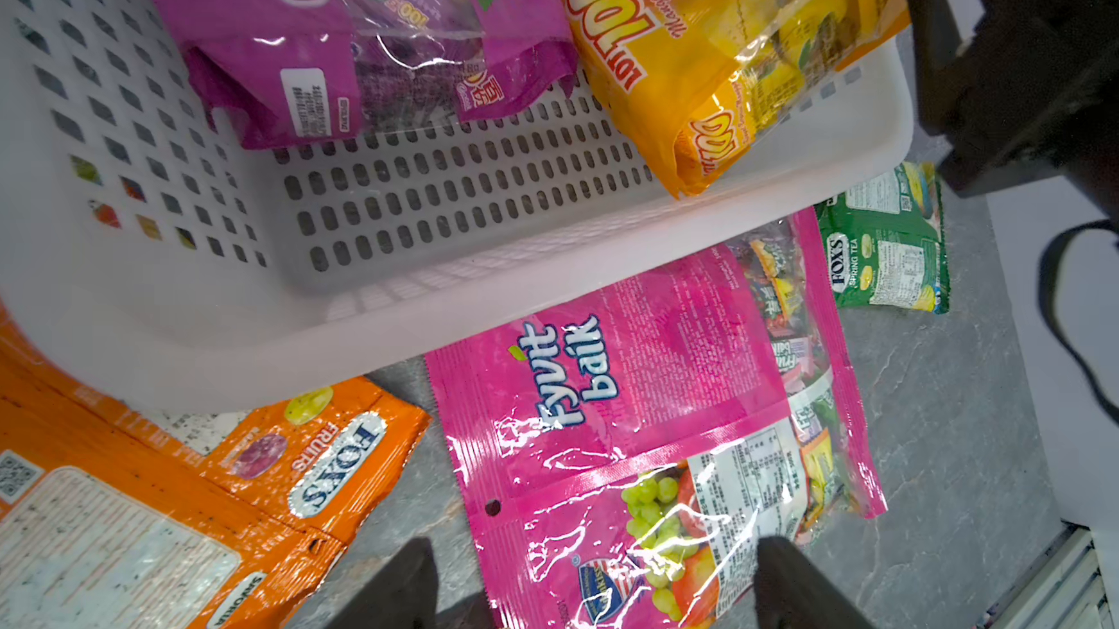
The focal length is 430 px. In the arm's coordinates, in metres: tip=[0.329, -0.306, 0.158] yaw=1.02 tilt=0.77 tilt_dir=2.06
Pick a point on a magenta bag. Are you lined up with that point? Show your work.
Magenta bag: pixel (626, 490)
Where the gripper would land if lowered vertically: (471, 470)
Error right in the image ≈ 0.075 m
Error up in the image ≈ -0.011 m
Image right, in the arm's axes = (cos(yaw), sin(yaw)) = (cos(1.02), sin(1.02)) = (0.523, 0.852)
Image up, in the arm's axes = (-sin(yaw), cos(yaw)) = (-0.852, 0.523)
Move = error right · image right + error up · image up = 0.075 · (0.523, 0.852) + (-0.011) · (-0.852, 0.523) = (0.049, 0.058) m
New position = tip + move = (0.329, -0.306) + (0.049, 0.058) = (0.378, -0.248) m
Length of the move = √(0.049² + 0.058²) = 0.076 m
Lined up (within 0.02 m)? 0.076 ≥ 0.02, so no
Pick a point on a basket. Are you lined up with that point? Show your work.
Basket: pixel (210, 276)
Where the gripper would land if lowered vertically: (471, 470)
Error right in the image ≈ -0.093 m
Error up in the image ≈ 0.068 m
Image right, in the arm's axes = (cos(yaw), sin(yaw)) = (cos(1.02), sin(1.02)) = (0.523, 0.852)
Image up, in the arm's axes = (-sin(yaw), cos(yaw)) = (-0.852, 0.523)
Move = error right · image right + error up · image up = -0.093 · (0.523, 0.852) + 0.068 · (-0.852, 0.523) = (-0.107, -0.044) m
New position = tip + move = (0.329, -0.306) + (-0.107, -0.044) = (0.222, -0.350) m
Length of the move = √((-0.107)² + (-0.044)²) = 0.116 m
Lined up (within 0.02 m)? 0.116 ≥ 0.02, so no
